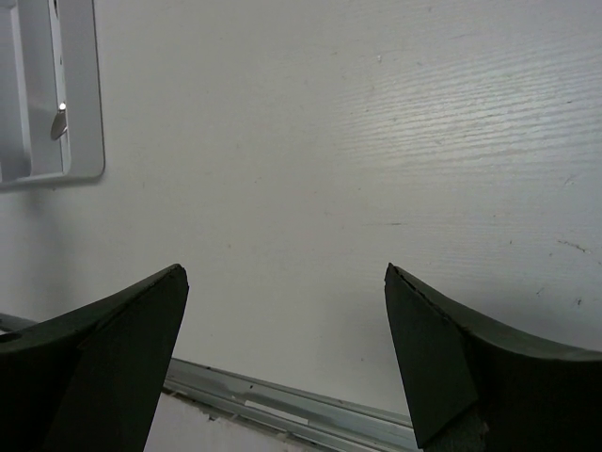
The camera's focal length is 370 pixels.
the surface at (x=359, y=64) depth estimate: 29 centimetres.
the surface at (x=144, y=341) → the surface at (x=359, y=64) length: 27 centimetres.
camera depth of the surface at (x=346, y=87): 30 centimetres.
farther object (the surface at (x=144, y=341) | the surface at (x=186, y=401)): The surface at (x=186, y=401).
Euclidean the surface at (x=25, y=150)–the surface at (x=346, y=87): 52 centimetres.
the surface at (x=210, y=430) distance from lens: 40 centimetres.
